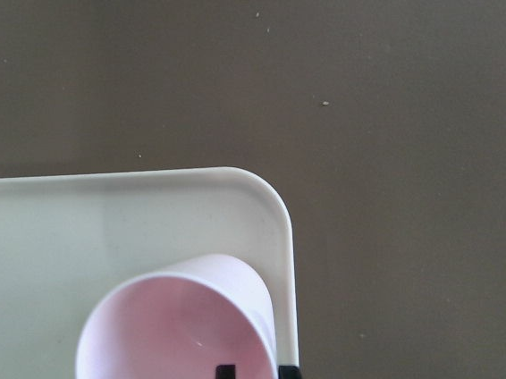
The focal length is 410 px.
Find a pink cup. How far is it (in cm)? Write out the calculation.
Pixel: (195, 315)
Edge pixels: (89, 316), (273, 316)
Apparent size = 273 - 89 = 184 px
True size ≈ 9.1 cm
Depth = focal length · true size / apparent size = 410 · 9.1 / 184 = 20.3 cm
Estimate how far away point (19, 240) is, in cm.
25.6
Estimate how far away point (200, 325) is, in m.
0.224
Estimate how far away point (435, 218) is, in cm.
20.7
